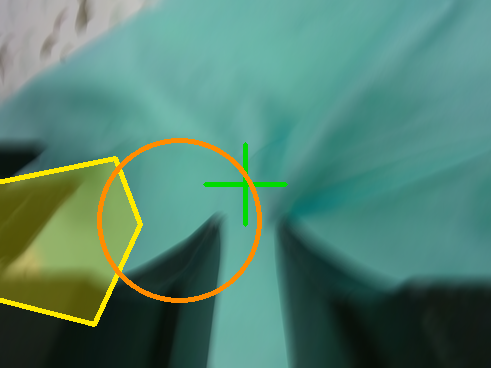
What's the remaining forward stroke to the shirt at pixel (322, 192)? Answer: approx. 0.037 metres
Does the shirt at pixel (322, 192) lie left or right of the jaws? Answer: right
